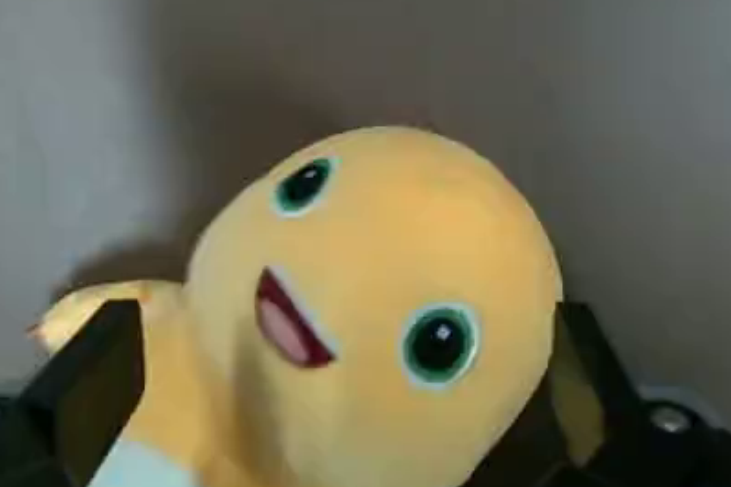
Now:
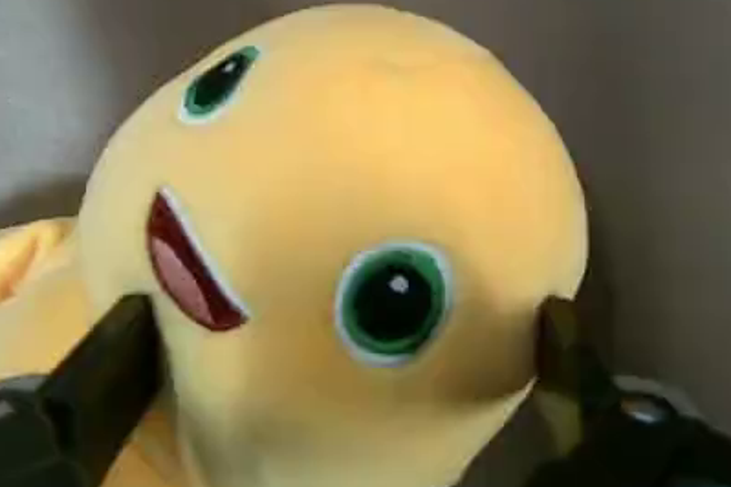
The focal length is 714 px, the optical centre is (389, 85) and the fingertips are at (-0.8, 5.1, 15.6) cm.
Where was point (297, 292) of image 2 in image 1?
[372, 339]
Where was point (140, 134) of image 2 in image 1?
[239, 221]
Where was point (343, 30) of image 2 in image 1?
[398, 150]
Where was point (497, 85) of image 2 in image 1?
[504, 193]
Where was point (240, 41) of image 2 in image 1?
[313, 151]
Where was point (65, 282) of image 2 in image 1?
[166, 331]
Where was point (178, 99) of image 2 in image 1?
[271, 196]
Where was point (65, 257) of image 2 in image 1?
[157, 309]
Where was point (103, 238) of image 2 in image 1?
[214, 300]
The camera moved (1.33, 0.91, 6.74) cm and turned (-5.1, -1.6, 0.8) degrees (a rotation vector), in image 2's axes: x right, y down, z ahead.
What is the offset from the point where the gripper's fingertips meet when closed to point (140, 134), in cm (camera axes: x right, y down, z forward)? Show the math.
Match in image 1: (239, 221)
Lens distortion: small
With the camera's turn undone = (239, 221) rotated by (5.1, 1.6, -0.8) degrees = (263, 157)
Shift in x = 263 - 140 = 123 px
Pixels from centre = 263 - 389 = -126 px
Depth = (focal length × move right - pixels from centre × move ahead) / shift = (714 × 1.33 - (-126) × 6.74) / 123 = (949.62 - (-849.24)) / 123 = 1798.86 / 123 = 14.6 cm
Right of the camera = (x - centre x) × depth / focal length = (140 - 389) × 14.6 / 714 = -5.1 cm
Down from the camera = (y - centre y) × depth / focal length = (134 - 85) × 14.6 / 714 = 1.0 cm
From the fingertips = (right, down, depth) - fingertips = (-5.1, 1.0, 14.6) - (-0.8, 5.1, 15.6) = (-4.3, -4.1, -1.0) cm
Between the fingers? no
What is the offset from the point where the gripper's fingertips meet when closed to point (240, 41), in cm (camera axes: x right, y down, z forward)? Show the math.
Match in image 1: (313, 151)
Lens distortion: small
With the camera's turn undone = (313, 151) rotated by (5.1, 1.6, -0.8) degrees = (334, 88)
Shift in x = 334 - 240 = 94 px
Pixels from centre = 334 - 389 = -55 px
Depth = (focal length × move right - pixels from centre × move ahead) / shift = (714 × 1.33 - (-55) × 6.74) / 94 = (949.62 - (-370.7)) / 94 = 1320.32 / 94 = 14.0 cm
Right of the camera = (x - centre x) × depth / focal length = (240 - 389) × 14.0 / 714 = -2.9 cm
Down from the camera = (y - centre y) × depth / focal length = (41 - 85) × 14.0 / 714 = -0.9 cm
From the fingertips = (right, down, depth) - fingertips = (-2.9, -0.9, 14.0) - (-0.8, 5.1, 15.6) = (-2.1, -6.0, -1.6) cm
Between the fingers? no
